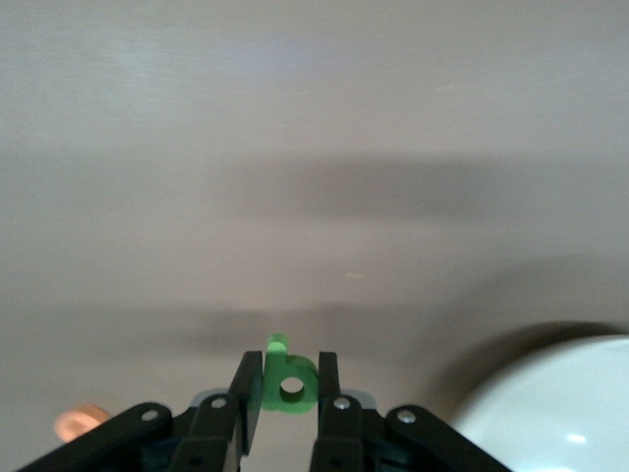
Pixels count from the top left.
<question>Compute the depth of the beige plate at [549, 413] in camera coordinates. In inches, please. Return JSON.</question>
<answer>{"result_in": 9.0}</answer>
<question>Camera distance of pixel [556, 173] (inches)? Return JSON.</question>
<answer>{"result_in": 7.7}</answer>
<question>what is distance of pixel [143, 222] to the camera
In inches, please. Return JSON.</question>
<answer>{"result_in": 7.7}</answer>
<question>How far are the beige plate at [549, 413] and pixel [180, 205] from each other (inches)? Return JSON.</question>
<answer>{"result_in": 9.7}</answer>
